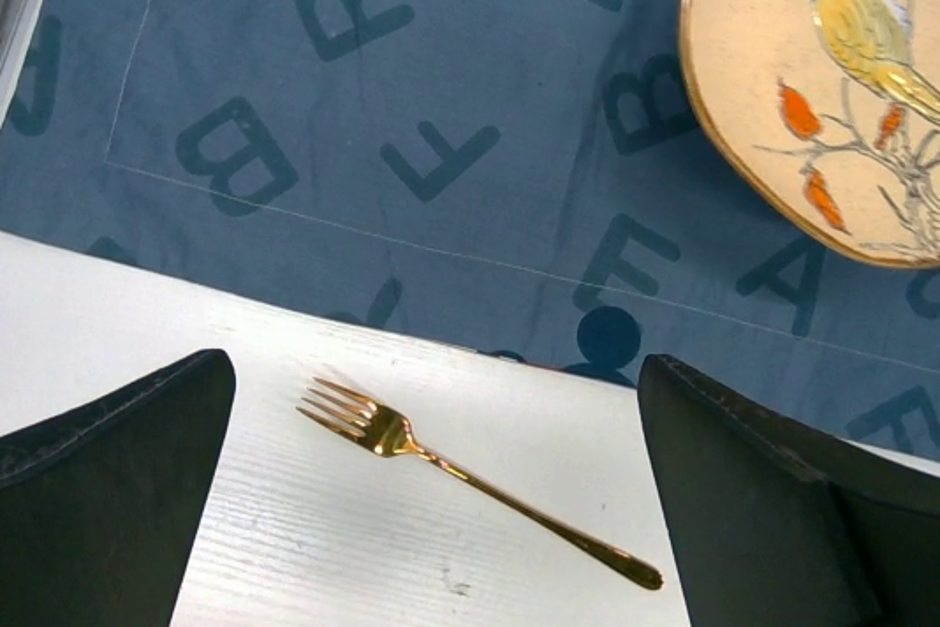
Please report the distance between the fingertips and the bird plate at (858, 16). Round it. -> About 27 cm.
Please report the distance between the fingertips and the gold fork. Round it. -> About 21 cm.
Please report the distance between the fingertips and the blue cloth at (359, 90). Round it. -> About 25 cm.
